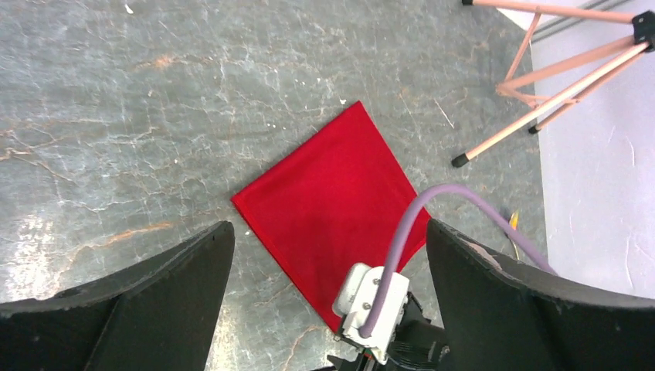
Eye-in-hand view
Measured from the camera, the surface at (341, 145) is 45.7 centimeters away.
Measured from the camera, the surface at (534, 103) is 54.0 centimeters away.
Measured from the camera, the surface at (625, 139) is 69.8 centimeters away.
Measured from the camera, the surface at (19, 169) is 27.1 centimeters away.
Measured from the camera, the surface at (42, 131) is 28.2 centimeters away.
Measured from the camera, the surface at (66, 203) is 28.5 centimeters away.
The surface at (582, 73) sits 77.6 centimeters from the camera.
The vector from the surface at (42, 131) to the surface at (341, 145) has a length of 31.3 centimeters.
